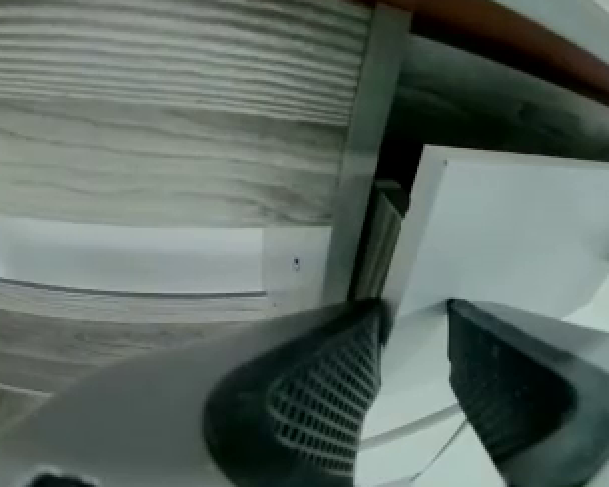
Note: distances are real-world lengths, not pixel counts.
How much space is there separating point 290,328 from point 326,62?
0.08 metres

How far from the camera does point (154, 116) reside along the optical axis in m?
0.07

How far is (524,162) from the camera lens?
0.08m

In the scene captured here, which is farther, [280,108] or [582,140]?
[582,140]

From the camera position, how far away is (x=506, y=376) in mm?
74

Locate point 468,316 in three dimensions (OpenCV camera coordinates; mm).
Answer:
(53, 27, 94)

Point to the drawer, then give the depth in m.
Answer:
(518,226), 0.093 m

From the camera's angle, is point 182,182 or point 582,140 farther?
point 582,140

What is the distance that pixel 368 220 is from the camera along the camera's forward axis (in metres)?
0.11

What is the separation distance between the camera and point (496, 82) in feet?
0.28

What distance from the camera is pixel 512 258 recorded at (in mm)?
102

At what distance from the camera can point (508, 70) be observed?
7.9 centimetres

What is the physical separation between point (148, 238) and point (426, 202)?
0.43 metres

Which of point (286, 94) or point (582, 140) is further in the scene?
point (582, 140)

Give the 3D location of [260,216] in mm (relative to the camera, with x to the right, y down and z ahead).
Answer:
(-14, -8, 98)

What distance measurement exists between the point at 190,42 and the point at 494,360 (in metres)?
0.12

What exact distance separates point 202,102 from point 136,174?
28 mm

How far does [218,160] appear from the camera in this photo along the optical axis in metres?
0.09
